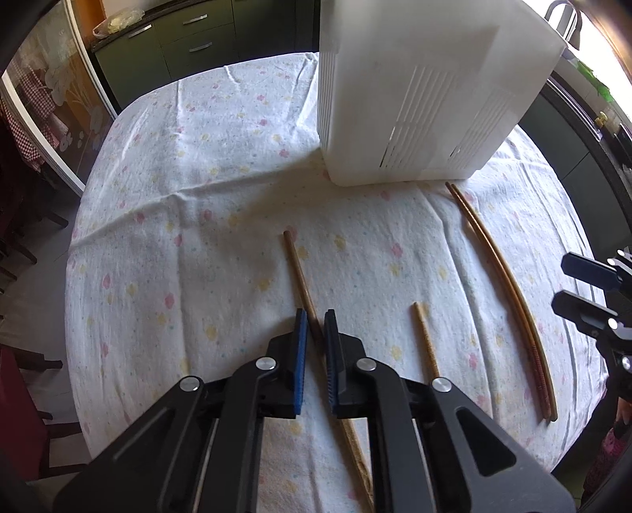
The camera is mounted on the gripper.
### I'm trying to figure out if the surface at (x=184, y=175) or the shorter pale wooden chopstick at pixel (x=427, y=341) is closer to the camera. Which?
shorter pale wooden chopstick at pixel (x=427, y=341)

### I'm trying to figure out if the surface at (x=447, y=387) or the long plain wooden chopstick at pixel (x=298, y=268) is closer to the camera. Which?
surface at (x=447, y=387)

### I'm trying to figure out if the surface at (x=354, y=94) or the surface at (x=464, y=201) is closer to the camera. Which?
surface at (x=354, y=94)

